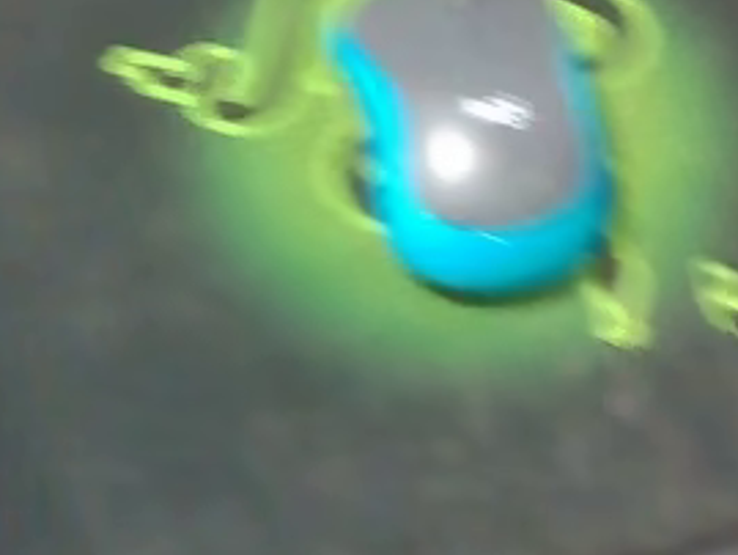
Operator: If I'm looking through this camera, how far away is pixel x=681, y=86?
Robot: Roughly 438 millimetres.
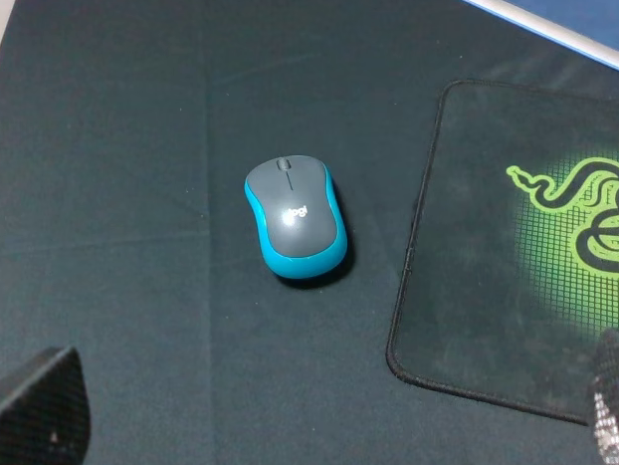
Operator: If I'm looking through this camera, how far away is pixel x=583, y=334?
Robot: Roughly 363 millimetres.
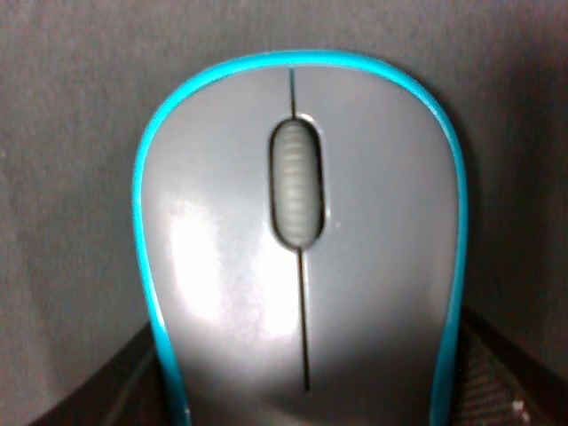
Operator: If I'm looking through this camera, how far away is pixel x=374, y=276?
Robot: Roughly 88 millimetres.
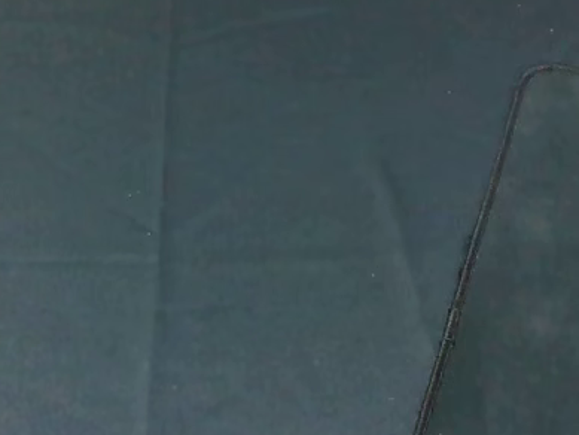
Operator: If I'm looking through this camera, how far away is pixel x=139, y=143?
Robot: Roughly 452 millimetres.
